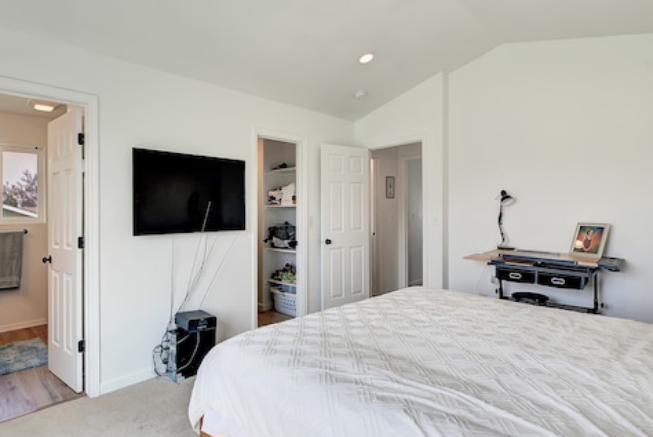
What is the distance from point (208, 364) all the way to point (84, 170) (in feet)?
5.88

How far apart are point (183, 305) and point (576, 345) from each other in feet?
8.72

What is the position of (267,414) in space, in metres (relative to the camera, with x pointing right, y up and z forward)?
(-0.21, -0.70, 1.36)

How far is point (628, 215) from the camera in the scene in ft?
11.0

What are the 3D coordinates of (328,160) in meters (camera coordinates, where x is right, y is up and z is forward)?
(0.00, 0.63, 4.42)

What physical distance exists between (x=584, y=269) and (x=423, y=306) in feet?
5.24

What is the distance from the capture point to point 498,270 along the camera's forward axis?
352 centimetres

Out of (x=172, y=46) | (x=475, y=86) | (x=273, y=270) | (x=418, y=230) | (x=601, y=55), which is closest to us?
(x=172, y=46)

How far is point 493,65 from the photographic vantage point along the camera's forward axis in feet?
13.0

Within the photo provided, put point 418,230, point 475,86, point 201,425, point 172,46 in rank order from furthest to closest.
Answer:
point 418,230
point 475,86
point 172,46
point 201,425

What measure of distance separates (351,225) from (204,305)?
6.70 feet

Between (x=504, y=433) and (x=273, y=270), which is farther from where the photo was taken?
(x=273, y=270)

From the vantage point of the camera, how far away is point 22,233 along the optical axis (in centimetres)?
398

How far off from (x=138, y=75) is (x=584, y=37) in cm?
358

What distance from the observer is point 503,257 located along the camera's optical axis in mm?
3448

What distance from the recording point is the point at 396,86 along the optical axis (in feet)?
13.8

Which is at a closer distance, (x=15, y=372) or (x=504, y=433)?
(x=504, y=433)

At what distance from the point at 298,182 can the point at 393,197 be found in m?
2.22

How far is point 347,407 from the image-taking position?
119cm

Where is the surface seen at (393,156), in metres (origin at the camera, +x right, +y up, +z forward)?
(0.97, 0.91, 6.06)

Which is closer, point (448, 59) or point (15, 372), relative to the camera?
point (15, 372)

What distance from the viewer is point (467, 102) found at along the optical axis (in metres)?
4.15

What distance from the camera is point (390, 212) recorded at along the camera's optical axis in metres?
6.02
